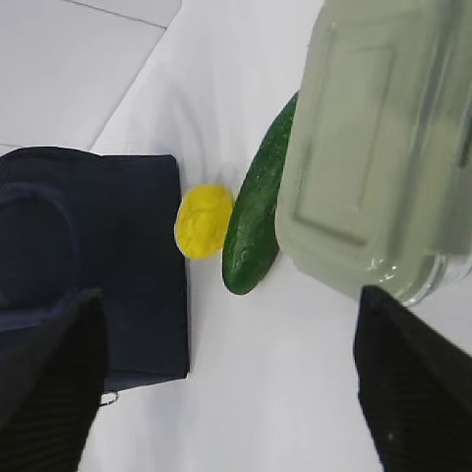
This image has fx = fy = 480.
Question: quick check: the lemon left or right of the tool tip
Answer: Left

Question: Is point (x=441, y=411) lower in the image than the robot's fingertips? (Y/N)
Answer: Y

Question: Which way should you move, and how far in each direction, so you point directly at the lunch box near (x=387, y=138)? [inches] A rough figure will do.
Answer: Right 3 inches, then up 1 inch

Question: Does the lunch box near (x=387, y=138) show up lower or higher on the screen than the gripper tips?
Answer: Higher

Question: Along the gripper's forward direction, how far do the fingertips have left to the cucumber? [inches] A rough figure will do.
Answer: 8 inches

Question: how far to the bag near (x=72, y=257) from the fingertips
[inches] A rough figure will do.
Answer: 12 inches

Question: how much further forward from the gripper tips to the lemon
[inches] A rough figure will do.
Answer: 10 inches

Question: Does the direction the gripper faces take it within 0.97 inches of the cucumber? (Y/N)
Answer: N

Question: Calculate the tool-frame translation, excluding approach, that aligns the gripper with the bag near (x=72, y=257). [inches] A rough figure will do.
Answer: Left 5 inches, then down 5 inches

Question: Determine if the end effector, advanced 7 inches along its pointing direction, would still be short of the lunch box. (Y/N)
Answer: N

